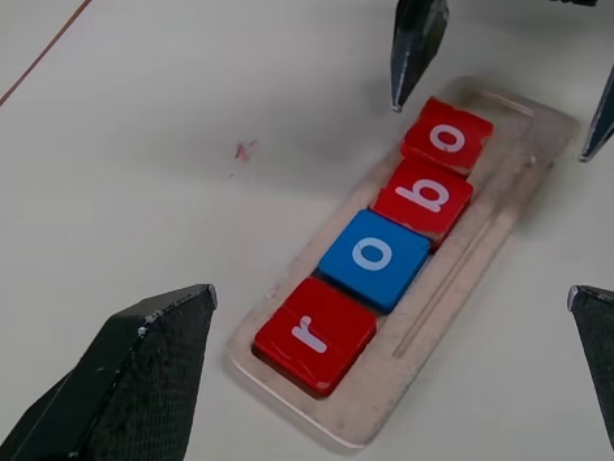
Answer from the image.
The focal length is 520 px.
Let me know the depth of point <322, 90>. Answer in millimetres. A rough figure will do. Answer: 247
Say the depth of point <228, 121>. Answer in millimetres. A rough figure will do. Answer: 240
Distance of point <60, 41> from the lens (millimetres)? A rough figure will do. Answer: 285
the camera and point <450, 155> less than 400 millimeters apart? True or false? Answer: true
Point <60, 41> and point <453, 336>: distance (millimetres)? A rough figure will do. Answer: 250
